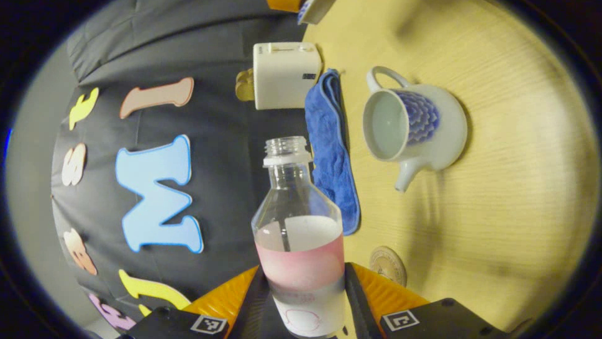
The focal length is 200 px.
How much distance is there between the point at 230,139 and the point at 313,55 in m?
0.367

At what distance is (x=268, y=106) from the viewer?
0.577 m

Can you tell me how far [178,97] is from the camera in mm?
590

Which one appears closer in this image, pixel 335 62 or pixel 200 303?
pixel 200 303

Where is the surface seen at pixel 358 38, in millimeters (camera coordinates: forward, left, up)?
(261, -98, 256)

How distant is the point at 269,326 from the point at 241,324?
0.659 m

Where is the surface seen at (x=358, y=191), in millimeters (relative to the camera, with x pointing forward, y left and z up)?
(347, -105, -45)

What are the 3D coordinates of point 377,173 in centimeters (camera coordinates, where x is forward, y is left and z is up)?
(28.8, -11.7, -0.7)

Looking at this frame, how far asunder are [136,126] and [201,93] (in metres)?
0.291

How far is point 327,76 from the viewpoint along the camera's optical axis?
0.369 m

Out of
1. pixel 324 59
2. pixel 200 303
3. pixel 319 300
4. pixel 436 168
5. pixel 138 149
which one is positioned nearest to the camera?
pixel 200 303

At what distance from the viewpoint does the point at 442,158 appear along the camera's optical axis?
133 millimetres

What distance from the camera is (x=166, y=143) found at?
540mm

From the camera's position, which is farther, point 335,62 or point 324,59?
point 324,59

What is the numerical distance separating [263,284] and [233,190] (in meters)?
0.473

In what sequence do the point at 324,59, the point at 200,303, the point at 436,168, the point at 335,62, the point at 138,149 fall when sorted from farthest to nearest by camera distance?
the point at 138,149 → the point at 324,59 → the point at 335,62 → the point at 436,168 → the point at 200,303

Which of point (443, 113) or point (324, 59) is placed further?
point (324, 59)

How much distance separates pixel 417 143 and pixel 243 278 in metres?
0.157

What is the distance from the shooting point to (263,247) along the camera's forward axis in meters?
0.101

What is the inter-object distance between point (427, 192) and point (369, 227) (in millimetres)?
151

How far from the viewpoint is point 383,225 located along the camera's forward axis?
10.64 inches

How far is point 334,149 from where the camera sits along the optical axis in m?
0.397

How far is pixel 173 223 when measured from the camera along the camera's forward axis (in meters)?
0.486
